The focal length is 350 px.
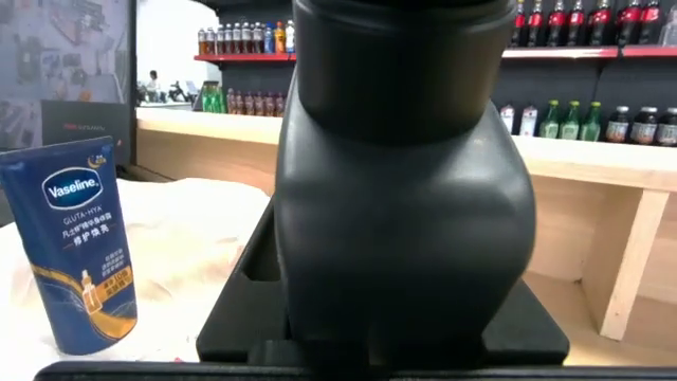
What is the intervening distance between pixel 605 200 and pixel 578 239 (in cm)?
6.0

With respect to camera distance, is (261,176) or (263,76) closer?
(261,176)

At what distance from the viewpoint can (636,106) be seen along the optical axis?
4.862 feet

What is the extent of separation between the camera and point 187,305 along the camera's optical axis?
1.208 ft

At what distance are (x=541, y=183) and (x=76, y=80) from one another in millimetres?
689

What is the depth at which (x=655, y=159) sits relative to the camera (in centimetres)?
31.4

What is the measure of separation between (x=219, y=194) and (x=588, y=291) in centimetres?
43.0

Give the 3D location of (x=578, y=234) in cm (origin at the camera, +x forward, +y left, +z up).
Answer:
(40.5, -28.1, -5.3)

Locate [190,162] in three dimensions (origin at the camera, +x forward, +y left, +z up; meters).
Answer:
(0.655, 0.279, 0.050)

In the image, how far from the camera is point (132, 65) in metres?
0.544

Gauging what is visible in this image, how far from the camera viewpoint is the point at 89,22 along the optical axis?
535 millimetres

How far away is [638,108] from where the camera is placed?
1.478 m

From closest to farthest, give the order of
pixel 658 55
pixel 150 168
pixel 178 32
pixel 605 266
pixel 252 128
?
pixel 605 266 → pixel 252 128 → pixel 150 168 → pixel 658 55 → pixel 178 32

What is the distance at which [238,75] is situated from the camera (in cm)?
215.0

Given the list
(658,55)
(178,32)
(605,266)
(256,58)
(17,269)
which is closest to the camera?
(17,269)

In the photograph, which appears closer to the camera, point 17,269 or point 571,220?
point 17,269

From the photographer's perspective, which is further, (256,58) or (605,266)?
(256,58)

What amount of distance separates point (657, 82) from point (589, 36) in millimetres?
345

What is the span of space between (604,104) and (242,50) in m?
1.799

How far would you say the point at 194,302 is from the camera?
37.4 centimetres

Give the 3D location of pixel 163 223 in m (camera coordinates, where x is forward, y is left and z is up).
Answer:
(0.385, 0.195, -0.039)

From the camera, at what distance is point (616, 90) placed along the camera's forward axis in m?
1.499

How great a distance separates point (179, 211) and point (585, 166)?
0.400m
